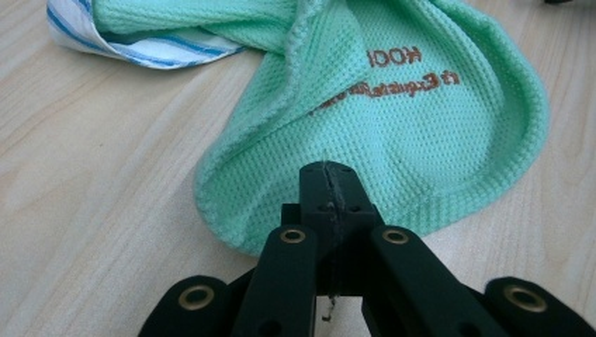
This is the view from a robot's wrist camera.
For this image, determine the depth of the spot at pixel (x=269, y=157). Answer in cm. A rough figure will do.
about 10 cm
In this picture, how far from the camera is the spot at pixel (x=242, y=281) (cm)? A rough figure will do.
about 7 cm
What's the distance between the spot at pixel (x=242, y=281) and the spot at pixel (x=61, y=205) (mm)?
about 82 mm
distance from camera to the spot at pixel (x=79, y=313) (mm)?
about 95 mm
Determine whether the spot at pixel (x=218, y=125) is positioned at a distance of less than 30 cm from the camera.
yes
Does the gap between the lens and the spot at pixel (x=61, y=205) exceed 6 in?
no
